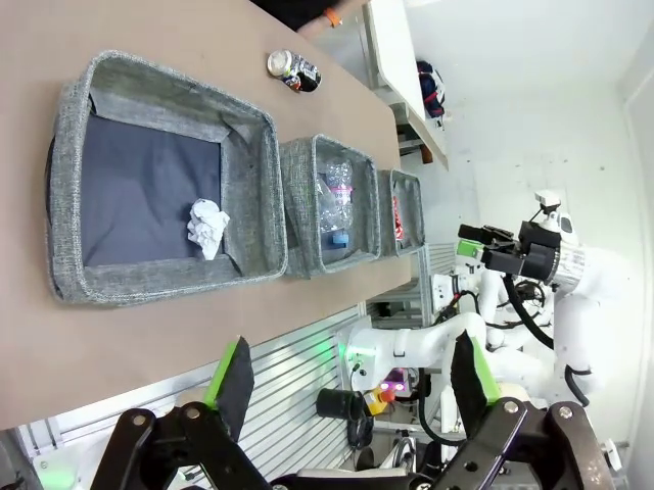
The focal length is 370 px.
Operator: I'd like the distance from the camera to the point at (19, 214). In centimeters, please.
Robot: 24.9cm
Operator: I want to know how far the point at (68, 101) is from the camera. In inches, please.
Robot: 9.8in
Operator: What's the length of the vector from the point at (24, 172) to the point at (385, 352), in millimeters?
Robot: 958mm
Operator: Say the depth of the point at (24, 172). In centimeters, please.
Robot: 25.2cm
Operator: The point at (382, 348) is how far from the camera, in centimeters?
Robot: 102.5cm
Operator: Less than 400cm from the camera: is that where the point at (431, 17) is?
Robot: yes
